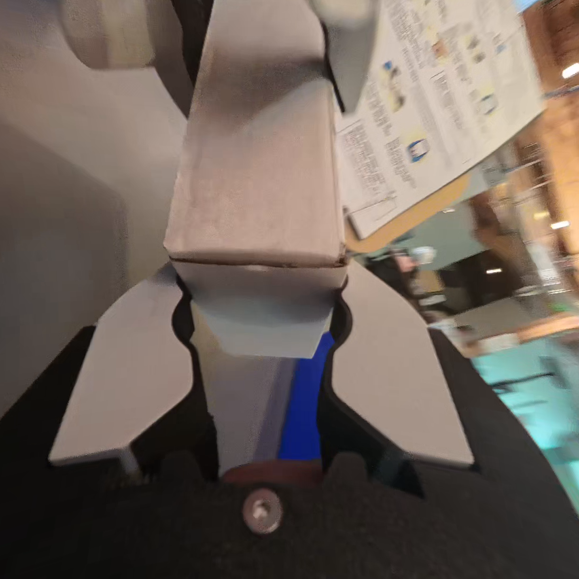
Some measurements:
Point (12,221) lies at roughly 160 millimeters from the camera.
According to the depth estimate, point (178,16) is 124 millimeters from the camera.
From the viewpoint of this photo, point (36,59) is 218 millimeters away.
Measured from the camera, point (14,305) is 146 millimeters away.
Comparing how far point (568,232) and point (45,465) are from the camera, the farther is point (568,232).
